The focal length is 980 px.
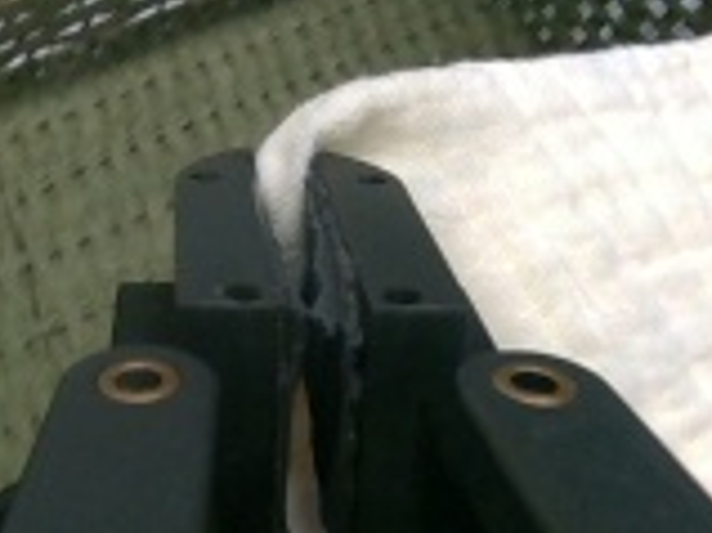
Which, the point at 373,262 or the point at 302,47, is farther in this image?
the point at 302,47

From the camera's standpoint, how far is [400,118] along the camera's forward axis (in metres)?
0.150

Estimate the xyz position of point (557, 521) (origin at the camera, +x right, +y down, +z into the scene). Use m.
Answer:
(0.012, 0.016, 0.063)

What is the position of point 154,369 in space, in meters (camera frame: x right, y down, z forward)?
(-0.016, 0.008, 0.077)

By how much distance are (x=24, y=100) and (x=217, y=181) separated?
0.873ft

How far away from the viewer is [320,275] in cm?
10.3

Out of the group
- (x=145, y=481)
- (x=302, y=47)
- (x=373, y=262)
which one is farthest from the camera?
(x=302, y=47)

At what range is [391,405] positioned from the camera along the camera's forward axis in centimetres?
8.5

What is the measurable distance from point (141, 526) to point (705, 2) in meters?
0.239

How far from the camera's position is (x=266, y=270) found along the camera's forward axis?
90 mm

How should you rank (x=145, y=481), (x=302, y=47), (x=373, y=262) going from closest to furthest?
(x=145, y=481) < (x=373, y=262) < (x=302, y=47)

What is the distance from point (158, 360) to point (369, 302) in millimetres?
19

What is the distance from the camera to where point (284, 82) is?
0.352m

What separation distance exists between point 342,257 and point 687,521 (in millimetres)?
41

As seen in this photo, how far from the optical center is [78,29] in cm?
35.7

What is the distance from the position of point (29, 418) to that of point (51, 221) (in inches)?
2.85

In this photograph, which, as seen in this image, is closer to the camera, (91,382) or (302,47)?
(91,382)

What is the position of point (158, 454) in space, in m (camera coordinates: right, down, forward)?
(-0.014, 0.013, 0.067)

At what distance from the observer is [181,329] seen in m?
0.084

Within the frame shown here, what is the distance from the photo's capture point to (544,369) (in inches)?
3.17

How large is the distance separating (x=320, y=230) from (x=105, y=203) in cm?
23.7

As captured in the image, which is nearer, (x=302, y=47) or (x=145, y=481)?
(x=145, y=481)

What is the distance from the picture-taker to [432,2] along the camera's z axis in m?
0.368
